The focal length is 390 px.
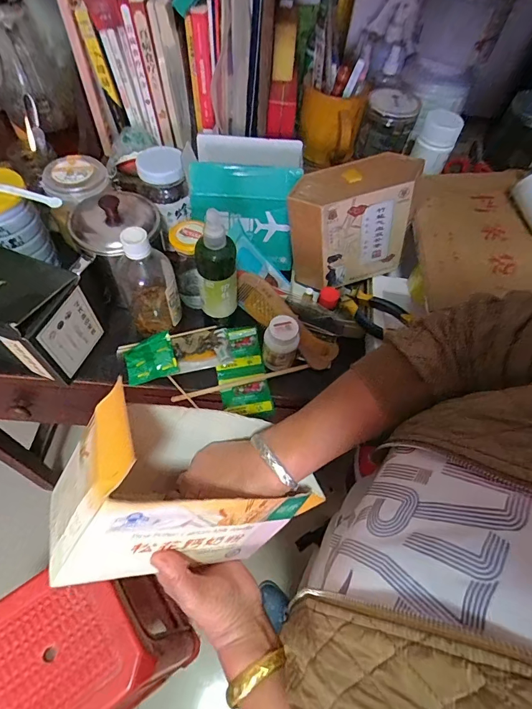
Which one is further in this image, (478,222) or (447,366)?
(478,222)

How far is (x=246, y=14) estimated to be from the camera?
1.644 feet

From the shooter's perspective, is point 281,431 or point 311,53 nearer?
point 281,431

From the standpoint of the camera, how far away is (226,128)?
0.654 meters

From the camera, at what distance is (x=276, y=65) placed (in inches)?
23.73

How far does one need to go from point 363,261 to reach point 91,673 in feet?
2.890

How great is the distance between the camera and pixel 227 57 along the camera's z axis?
57.0cm

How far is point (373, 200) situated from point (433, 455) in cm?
36.8

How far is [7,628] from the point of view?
73.6cm

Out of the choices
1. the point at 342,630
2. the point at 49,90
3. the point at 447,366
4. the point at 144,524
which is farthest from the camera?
the point at 49,90

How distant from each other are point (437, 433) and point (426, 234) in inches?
15.30

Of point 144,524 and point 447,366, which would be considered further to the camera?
point 447,366

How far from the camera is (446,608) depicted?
0.665ft

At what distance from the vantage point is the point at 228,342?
0.583m

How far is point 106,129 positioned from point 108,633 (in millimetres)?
953

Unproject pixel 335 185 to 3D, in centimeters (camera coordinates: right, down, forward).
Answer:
(9.7, -23.4, 54.0)

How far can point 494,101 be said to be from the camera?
80.5 cm

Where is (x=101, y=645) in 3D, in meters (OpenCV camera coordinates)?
(-0.312, 0.554, 0.738)

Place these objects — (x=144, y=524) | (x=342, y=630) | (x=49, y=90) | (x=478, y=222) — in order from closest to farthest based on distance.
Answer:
(x=342, y=630) < (x=144, y=524) < (x=478, y=222) < (x=49, y=90)

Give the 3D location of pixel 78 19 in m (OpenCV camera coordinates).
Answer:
(-0.274, -0.489, 0.566)

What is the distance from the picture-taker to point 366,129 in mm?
683

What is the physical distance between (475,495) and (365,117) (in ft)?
2.095

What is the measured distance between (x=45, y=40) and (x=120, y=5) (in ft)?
0.765
